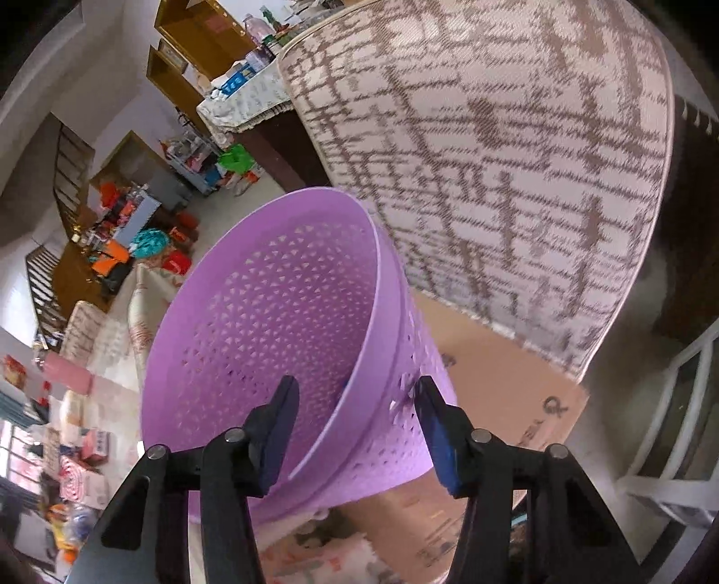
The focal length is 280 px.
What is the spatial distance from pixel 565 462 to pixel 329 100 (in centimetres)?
35.8

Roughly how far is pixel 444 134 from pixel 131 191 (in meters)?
3.484

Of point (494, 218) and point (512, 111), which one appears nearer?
point (512, 111)

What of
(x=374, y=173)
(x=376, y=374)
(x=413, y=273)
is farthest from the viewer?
(x=413, y=273)

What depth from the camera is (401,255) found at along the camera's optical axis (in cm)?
42.7

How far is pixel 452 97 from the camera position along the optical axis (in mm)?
162

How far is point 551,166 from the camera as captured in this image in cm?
15.0

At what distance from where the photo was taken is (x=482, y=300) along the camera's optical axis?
360 mm

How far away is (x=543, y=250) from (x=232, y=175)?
10.489 ft

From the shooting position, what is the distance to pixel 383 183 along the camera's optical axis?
0.317 metres

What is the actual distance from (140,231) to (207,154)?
5.212 feet

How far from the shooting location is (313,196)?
0.594 ft

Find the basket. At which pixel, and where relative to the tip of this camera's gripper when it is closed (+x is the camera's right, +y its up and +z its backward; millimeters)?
(288, 315), offset (-65, 32, -132)

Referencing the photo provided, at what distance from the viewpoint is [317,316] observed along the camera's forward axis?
26.6cm

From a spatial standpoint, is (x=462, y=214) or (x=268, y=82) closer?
(x=462, y=214)

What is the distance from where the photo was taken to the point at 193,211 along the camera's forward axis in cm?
345.6

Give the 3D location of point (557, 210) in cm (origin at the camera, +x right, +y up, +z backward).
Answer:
(17.0, 8.4, -17.4)

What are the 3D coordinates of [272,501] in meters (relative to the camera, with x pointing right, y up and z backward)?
(-0.030, -0.069, -0.079)
